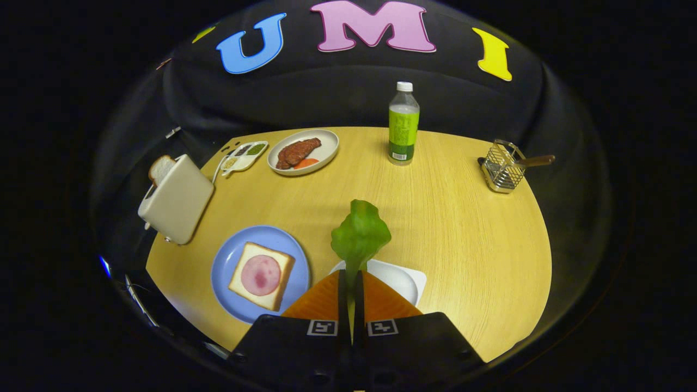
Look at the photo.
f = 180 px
Between the surface at (230, 141) and the white tray at (405, 280), the greater distance from the camera belongs to the surface at (230, 141).
Along the camera's viewing axis, the surface at (259, 95) is fifty centimetres out.
Looking at the surface at (380, 172) and the bread at (261, 275), the camera sits closer to the bread at (261, 275).
The camera sees the surface at (474, 106) at a depth of forty-two centimetres.
